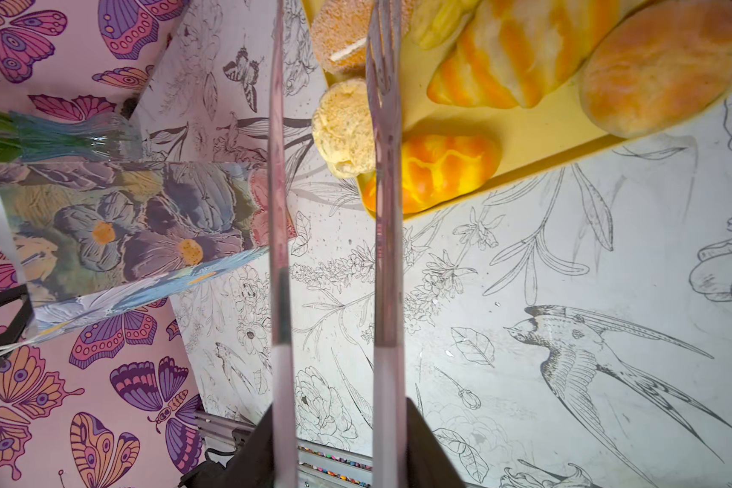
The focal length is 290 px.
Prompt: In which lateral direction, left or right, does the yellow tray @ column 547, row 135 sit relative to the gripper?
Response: Right

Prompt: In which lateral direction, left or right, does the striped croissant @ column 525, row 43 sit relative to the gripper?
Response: Right

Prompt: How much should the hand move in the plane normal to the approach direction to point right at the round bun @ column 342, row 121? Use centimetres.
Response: Left by 0.2cm, then up by 6.9cm

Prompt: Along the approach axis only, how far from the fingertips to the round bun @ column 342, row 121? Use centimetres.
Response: About 22.6cm

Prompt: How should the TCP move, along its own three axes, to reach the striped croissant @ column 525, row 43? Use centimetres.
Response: Right by 11.5cm, then up by 11.7cm, then forward by 15.9cm

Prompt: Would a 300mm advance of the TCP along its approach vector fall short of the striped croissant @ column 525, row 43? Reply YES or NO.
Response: NO

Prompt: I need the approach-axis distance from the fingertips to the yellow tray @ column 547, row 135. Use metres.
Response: About 0.176m

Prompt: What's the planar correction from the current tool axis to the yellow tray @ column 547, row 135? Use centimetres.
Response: Right by 15.7cm, then up by 6.3cm

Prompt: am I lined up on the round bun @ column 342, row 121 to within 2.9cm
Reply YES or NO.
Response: NO

